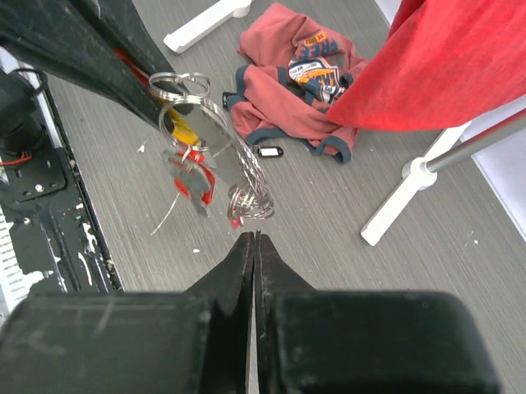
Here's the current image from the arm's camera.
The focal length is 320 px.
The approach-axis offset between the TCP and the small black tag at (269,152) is 343 mm.
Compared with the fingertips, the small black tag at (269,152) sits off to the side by 20 mm right.
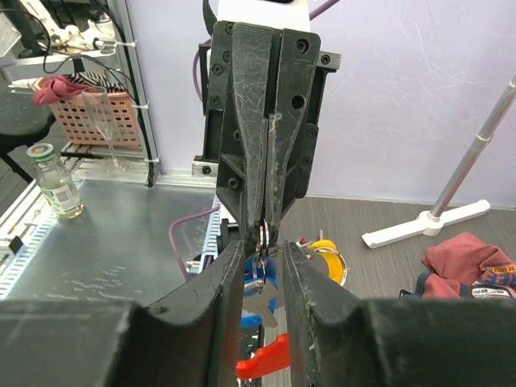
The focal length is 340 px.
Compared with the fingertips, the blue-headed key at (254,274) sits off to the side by 4 mm left.
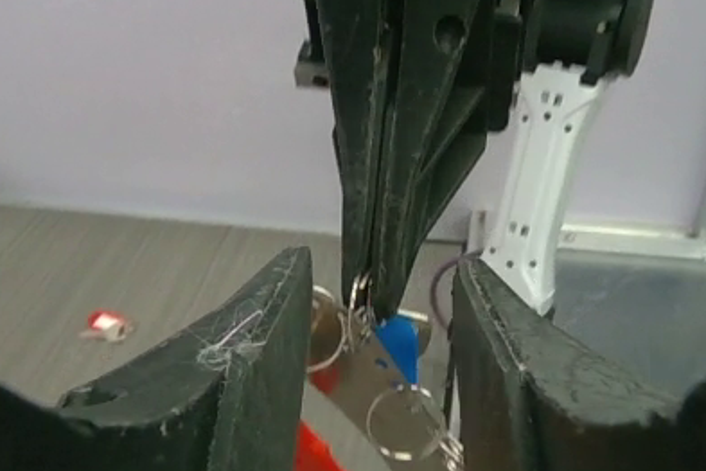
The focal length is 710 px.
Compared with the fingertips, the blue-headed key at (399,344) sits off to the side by 5 mm right.
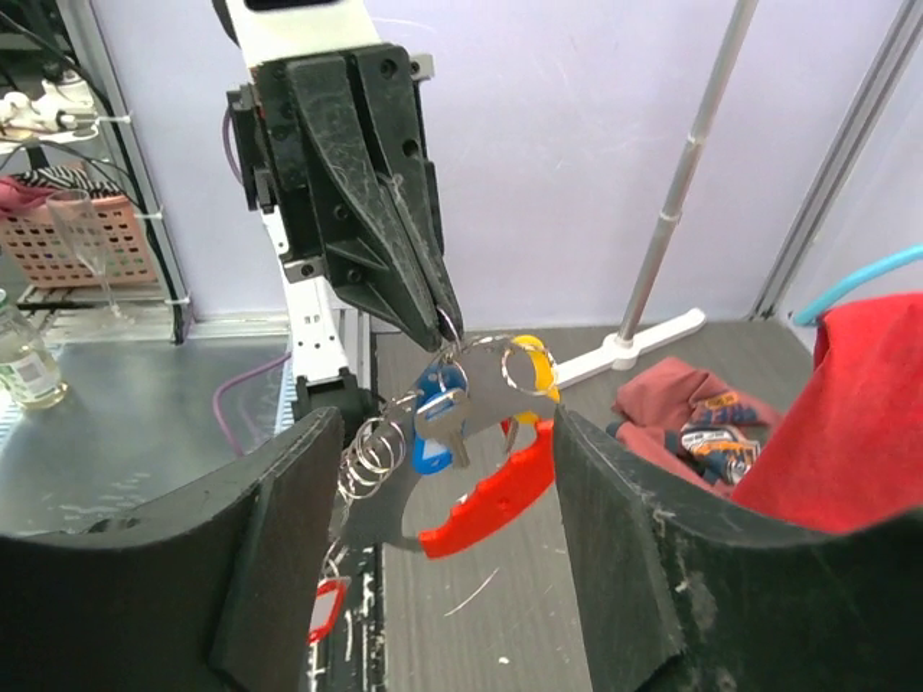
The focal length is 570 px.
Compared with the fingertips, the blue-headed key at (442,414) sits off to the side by 2 mm left.
